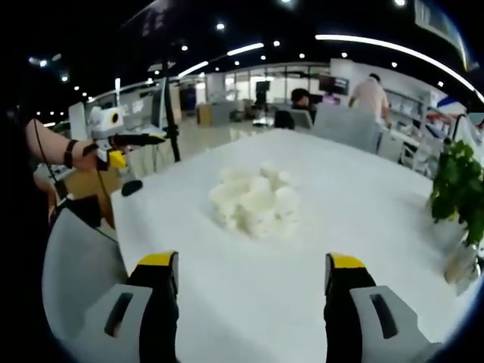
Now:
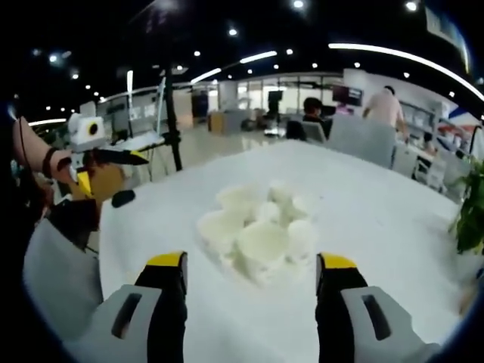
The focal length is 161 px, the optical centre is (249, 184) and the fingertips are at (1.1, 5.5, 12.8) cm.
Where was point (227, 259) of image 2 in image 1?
[231, 220]
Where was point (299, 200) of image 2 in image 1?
[284, 173]
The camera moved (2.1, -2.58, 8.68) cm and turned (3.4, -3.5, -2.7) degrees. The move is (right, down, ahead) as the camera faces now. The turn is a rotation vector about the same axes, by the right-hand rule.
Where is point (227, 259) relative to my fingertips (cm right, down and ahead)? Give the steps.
In image 1: (231, 220)
Lens distortion: too large to triangulate
Depth: about 24.7 cm
Right of the camera: about -3.8 cm
Down from the camera: about 12.7 cm
Offset = (right, down, depth) - fingertips = (-3.8, 12.7, 24.7) - (1.1, 5.5, 12.8) = (-4.9, 7.2, 11.9) cm
If I closed now, would that point be between the fingertips? no
